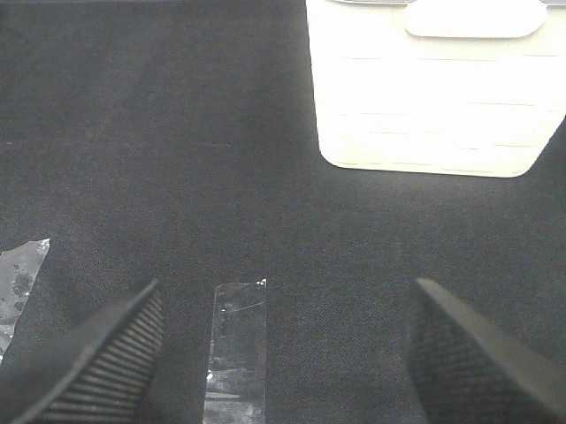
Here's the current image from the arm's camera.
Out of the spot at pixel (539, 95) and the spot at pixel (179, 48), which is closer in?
the spot at pixel (539, 95)

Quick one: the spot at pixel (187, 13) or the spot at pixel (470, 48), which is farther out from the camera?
the spot at pixel (187, 13)

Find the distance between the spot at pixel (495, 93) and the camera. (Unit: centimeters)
about 37.9 centimetres

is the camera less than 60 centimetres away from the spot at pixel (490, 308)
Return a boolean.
true

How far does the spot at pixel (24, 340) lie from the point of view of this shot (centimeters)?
about 37.8 centimetres

